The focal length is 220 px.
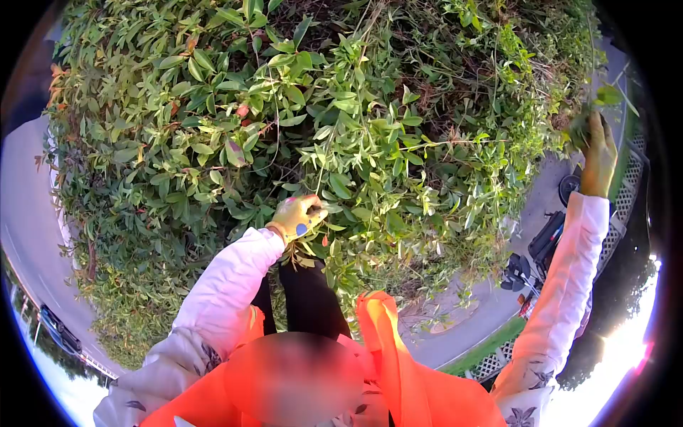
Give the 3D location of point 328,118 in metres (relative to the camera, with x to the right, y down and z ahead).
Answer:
(-0.006, -0.194, 0.445)

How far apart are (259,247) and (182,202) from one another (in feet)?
0.734

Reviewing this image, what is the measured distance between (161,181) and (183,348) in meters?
0.339

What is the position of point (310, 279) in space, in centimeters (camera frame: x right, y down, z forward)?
(-5.1, 17.2, 50.7)

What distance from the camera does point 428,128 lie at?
0.787 m

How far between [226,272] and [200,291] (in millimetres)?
55

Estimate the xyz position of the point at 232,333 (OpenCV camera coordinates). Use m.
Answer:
(-0.150, 0.188, 0.266)

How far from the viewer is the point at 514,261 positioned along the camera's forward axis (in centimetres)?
135.3

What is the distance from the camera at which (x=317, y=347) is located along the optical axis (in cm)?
25.4

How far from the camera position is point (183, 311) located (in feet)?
0.770

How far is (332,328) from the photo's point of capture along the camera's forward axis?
0.479m

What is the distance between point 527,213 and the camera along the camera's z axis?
50.15 inches

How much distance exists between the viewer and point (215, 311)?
10.03 inches

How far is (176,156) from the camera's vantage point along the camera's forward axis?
32.7 centimetres

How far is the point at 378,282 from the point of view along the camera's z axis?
3.769 feet
